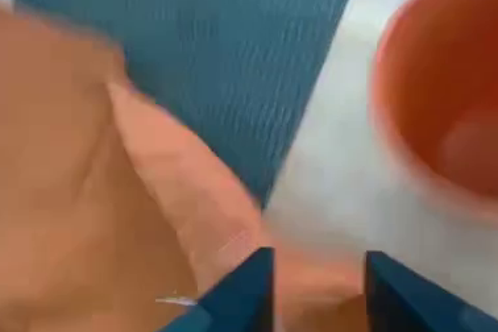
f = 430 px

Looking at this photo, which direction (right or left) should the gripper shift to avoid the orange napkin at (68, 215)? Right
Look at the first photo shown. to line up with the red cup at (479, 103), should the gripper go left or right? Right
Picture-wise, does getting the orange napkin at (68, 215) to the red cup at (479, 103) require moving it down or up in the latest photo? Up
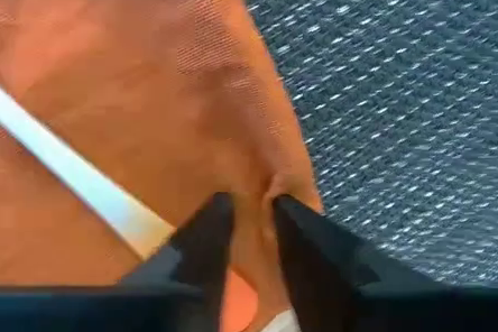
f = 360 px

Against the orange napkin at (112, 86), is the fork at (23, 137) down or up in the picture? Down
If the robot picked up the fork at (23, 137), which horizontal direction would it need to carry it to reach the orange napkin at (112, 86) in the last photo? Right
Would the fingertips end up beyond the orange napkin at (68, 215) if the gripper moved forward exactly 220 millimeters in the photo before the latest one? Yep
